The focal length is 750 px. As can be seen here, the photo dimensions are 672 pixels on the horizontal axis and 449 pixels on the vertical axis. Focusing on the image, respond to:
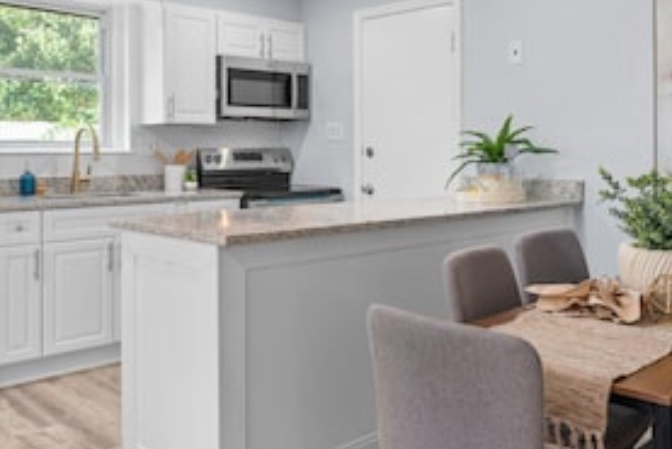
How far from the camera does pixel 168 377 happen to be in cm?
255

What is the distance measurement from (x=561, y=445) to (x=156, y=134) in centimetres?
389

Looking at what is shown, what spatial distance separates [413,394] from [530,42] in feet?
9.59

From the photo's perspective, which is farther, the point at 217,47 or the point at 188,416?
the point at 217,47

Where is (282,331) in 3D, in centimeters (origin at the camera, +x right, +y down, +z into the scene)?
(-17, 33, 246)

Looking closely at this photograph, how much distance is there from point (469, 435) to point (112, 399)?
2641 millimetres

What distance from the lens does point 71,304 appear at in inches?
157

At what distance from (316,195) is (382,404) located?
3535 mm

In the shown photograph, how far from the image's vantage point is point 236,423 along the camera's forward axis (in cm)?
237

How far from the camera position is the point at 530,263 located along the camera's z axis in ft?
8.60

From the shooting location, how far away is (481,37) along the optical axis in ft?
13.8

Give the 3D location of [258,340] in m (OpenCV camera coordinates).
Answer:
(-0.24, 0.35, 2.40)

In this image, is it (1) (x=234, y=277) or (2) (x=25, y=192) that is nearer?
(1) (x=234, y=277)

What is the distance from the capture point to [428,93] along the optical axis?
15.0ft

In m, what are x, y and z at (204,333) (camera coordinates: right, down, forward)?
(-0.40, 0.32, 2.34)

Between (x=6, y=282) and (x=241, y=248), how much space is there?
6.50ft

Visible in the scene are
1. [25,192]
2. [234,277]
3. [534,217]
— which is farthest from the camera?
[25,192]

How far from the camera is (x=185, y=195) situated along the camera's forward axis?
449 centimetres

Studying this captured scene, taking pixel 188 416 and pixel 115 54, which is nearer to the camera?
pixel 188 416

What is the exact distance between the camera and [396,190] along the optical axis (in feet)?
15.8

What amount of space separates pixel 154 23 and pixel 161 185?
105 cm

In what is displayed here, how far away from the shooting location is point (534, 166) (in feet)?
13.2

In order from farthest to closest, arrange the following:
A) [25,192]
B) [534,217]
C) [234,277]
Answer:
[25,192], [534,217], [234,277]
